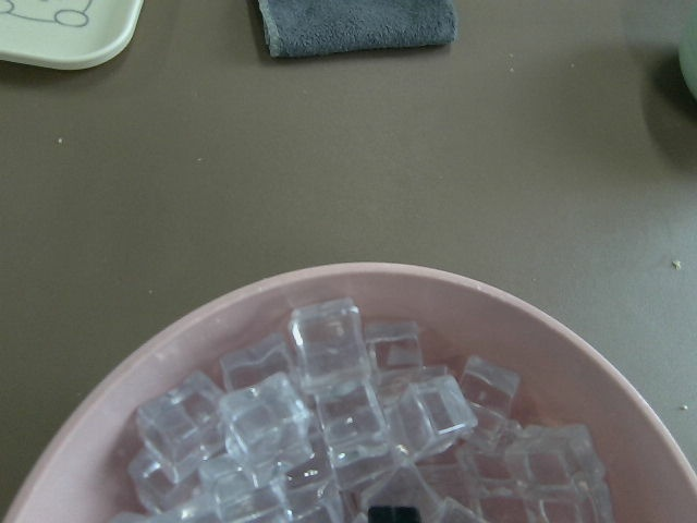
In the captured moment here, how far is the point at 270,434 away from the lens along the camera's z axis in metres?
0.158

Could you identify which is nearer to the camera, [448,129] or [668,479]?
[668,479]

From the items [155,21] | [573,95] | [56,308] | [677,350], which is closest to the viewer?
[56,308]

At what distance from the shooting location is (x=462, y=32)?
1.108ft

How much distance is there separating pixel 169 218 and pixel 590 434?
0.211 m

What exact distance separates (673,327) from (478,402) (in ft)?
0.551

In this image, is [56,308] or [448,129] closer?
[56,308]

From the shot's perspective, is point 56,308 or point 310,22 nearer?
point 56,308

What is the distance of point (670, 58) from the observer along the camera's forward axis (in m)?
0.361

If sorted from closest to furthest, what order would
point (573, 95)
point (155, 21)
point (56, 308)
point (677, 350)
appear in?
point (56, 308), point (677, 350), point (155, 21), point (573, 95)

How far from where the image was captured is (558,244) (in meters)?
0.290

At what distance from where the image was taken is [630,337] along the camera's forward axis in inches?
10.87

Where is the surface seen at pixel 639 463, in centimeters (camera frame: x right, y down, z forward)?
(9.3, 6.5, 16.1)

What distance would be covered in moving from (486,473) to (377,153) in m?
0.181

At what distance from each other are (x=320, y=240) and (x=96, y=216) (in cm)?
11.3

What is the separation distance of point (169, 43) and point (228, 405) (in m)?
0.235

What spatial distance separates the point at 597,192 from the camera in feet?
1.009

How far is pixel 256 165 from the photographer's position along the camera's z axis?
27.8cm

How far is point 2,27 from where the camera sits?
281 mm

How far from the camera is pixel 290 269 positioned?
26.0 cm

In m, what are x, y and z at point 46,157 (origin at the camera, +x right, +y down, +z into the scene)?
(-0.157, -0.053, 0.260)

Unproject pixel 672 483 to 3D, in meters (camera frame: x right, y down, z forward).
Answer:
(0.099, 0.068, 0.153)

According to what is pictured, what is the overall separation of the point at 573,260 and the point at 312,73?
0.622 feet
